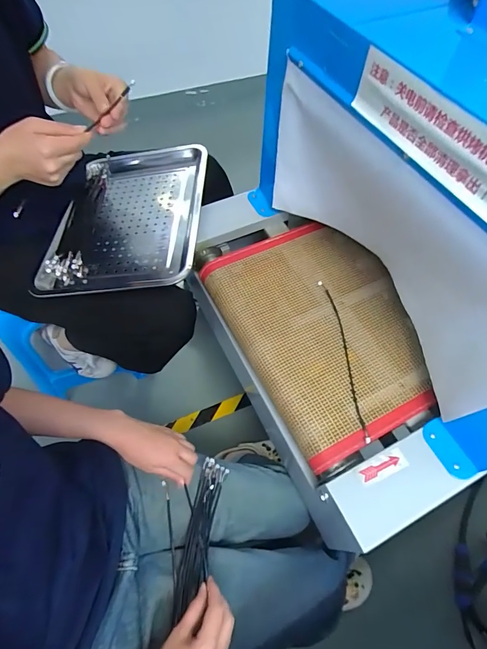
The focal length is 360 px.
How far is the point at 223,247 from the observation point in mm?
719

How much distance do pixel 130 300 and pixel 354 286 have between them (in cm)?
39.8

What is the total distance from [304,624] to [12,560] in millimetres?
402

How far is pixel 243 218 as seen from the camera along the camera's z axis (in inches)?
27.35

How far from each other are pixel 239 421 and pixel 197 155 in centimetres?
73.0

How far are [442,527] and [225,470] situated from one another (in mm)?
749

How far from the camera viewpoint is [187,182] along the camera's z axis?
0.74 meters

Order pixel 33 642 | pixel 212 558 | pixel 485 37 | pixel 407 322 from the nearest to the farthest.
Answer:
pixel 33 642 → pixel 485 37 → pixel 212 558 → pixel 407 322

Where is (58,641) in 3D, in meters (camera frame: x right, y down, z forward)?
(-0.187, 0.320, 0.363)

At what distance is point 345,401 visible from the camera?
535 mm

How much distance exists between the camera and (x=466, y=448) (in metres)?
0.47

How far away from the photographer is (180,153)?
78.4 centimetres

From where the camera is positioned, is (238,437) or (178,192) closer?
(178,192)

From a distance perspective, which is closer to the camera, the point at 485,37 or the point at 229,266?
the point at 485,37

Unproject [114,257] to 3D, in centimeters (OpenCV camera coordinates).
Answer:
(-24.2, -12.4, 67.3)

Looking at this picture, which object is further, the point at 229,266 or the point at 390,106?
the point at 229,266

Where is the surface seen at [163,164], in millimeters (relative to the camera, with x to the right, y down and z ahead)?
(-177, -354, 796)

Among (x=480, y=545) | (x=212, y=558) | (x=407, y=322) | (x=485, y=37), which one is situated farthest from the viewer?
(x=480, y=545)

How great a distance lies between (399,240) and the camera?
0.52m

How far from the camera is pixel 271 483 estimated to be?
1.959 ft

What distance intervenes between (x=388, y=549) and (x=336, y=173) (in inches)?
37.24

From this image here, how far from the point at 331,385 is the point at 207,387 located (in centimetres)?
69.3

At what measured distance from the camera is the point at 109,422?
0.48m
